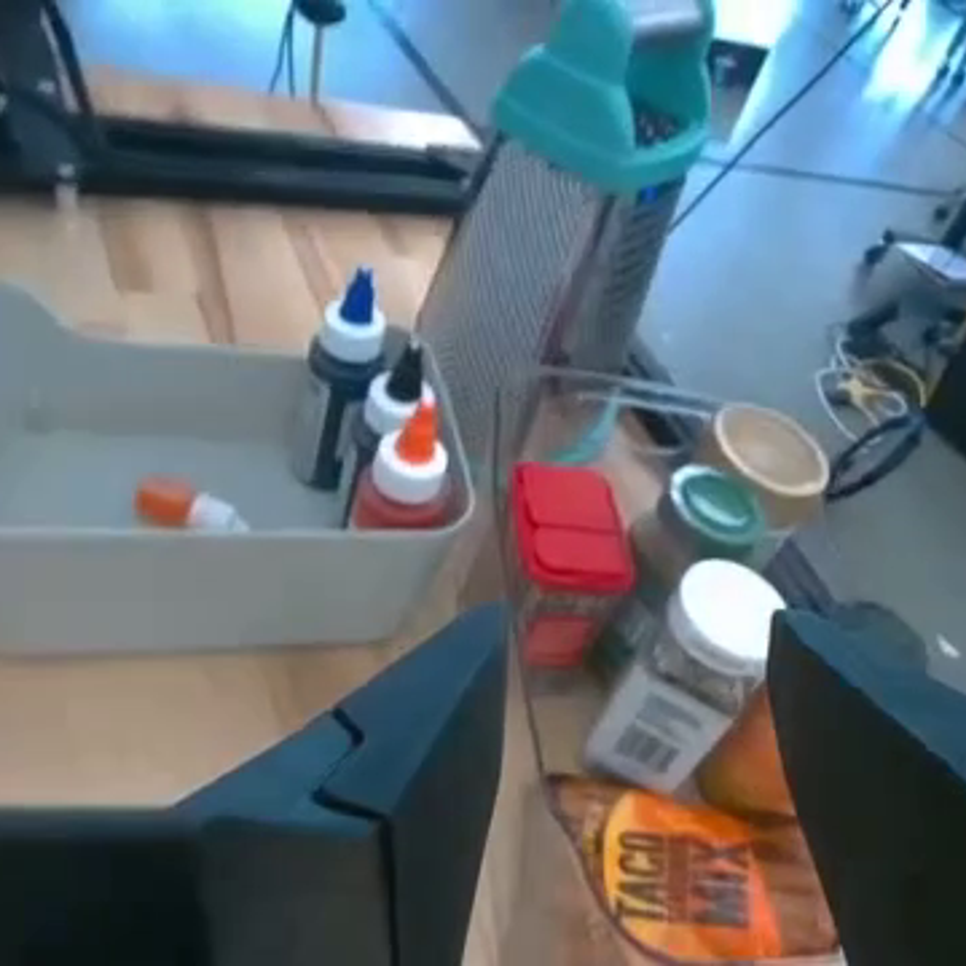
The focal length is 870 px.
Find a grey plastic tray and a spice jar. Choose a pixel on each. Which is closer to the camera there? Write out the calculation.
Grey plastic tray: pixel (60, 414), depth ≈ 40.0 cm
Spice jar: pixel (693, 674), depth ≈ 31.9 cm
Comparison: 31.9 < 40.0
Answer: spice jar
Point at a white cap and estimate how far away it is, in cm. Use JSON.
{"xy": [723, 607], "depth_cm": 32.1}
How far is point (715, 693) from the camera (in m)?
0.32
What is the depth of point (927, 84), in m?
4.83
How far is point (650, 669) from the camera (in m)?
0.33
